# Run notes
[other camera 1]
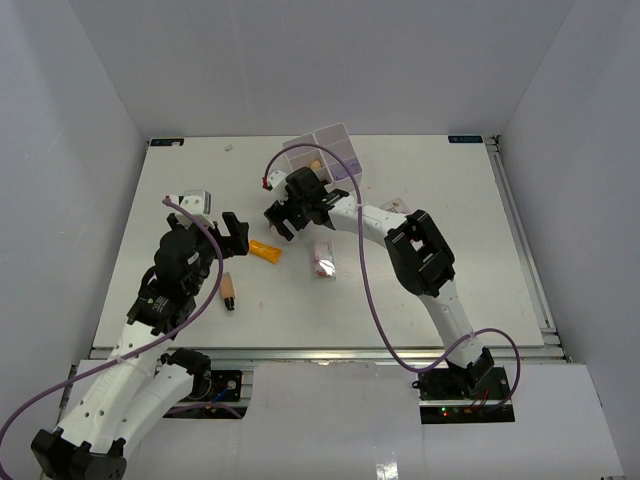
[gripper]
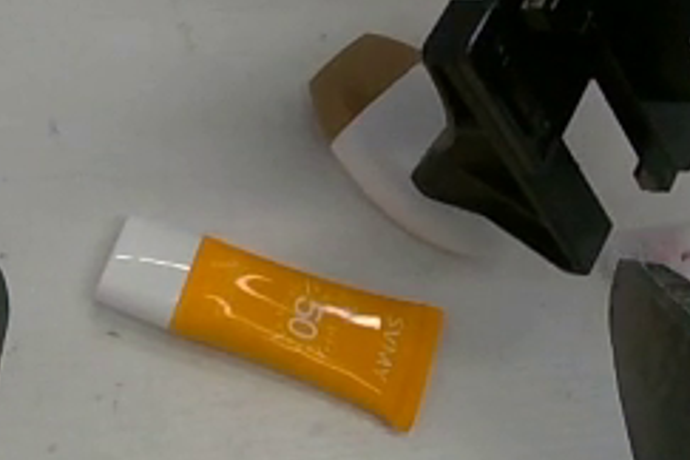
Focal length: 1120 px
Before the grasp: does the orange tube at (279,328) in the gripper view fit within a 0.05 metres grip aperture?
Yes.
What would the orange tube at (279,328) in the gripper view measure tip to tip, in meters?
0.117
